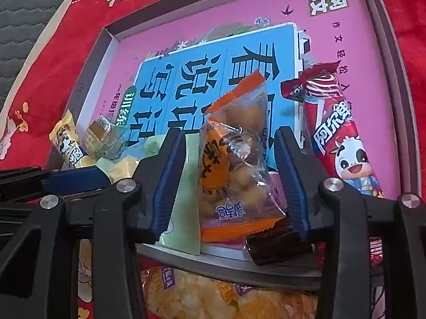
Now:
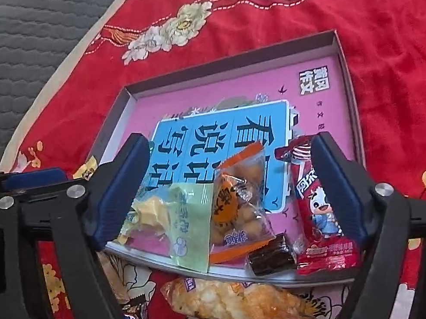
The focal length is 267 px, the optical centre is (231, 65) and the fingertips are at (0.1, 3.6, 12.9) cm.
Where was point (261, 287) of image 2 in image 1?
[262, 296]
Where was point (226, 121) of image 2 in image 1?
[218, 54]
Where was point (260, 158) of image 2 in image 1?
[260, 96]
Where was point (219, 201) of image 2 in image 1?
[206, 158]
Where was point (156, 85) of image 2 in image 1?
[139, 20]
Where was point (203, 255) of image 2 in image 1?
[191, 232]
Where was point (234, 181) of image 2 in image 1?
[225, 129]
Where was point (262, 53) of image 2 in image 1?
out of view
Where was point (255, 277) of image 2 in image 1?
[256, 271]
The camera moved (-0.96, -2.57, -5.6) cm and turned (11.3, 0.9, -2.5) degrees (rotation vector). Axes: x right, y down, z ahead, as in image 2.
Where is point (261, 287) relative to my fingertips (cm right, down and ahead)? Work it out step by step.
In image 1: (262, 296)
Lens distortion: significant, but it mostly cancels in the depth
Without the rotation = (262, 296) rotated by (-11.3, -0.9, 2.5) degrees = (251, 410)
Disparity in y = 410 - 287 = 123 px
Pixels from centre = 410 - 65 = 345 px
Depth = (focal length · move down - pixels from centre · move ahead) / disparity = (267 · (-2.57) - 345 · (-5.6)) / 123 = (-686.19 - (-1932)) / 123 = 1245.81 / 123 = 10.1 cm
Right of the camera ≈ 1.5 cm
Down from the camera ≈ 11.4 cm
From the fingertips = (right, down, depth) - fingertips = (1.5, 11.4, 10.1) - (0.1, 3.6, 12.9) = (1.4, 7.8, -2.8) cm
Between the fingers? no
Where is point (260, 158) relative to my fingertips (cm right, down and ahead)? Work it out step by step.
In image 1: (260, 96)
Lens distortion: small
Without the rotation = (260, 96) rotated by (-11.3, -0.9, 2.5) degrees = (254, 152)
Disparity in x = 254 - 260 = -6 px, too small to triangulate
Depth ≈ 18.3 cm
Right of the camera ≈ 2.0 cm
Down from the camera ≈ 6.7 cm
From the fingertips = (right, down, depth) - fingertips = (2.0, 6.7, 18.3) - (0.1, 3.6, 12.9) = (1.9, 3.1, 5.4) cm
Between the fingers? no
